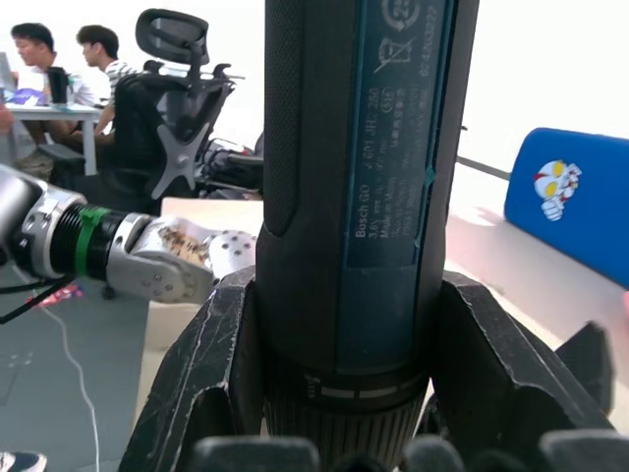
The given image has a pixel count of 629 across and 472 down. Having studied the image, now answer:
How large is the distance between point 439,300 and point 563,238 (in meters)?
0.638

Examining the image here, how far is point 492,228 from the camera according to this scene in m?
0.690

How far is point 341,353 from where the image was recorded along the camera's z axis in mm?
69

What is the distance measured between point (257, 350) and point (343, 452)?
0.027 metres

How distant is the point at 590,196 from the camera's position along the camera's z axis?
570mm

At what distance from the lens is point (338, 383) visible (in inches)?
2.81

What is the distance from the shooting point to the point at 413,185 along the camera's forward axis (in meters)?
0.061

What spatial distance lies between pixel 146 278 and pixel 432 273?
0.256 meters

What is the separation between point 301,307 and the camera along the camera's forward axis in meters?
0.068

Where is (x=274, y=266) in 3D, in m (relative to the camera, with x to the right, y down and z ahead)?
(-0.009, 0.005, 0.069)

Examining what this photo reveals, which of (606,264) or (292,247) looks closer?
(292,247)

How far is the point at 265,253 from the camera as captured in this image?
71 mm

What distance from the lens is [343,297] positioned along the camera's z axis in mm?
65

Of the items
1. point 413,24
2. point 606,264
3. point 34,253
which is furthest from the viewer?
point 606,264

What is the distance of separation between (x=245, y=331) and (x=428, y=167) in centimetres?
4.2

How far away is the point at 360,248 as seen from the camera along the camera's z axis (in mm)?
62

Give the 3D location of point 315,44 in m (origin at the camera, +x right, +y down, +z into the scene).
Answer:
(-0.001, -0.028, 0.056)

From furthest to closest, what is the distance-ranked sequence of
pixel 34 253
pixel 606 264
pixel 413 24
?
pixel 606 264
pixel 34 253
pixel 413 24

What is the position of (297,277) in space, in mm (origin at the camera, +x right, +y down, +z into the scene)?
(-4, 7, 66)

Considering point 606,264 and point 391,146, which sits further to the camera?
point 606,264

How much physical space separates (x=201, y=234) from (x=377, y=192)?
258mm

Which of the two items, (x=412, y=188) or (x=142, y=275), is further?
(x=142, y=275)
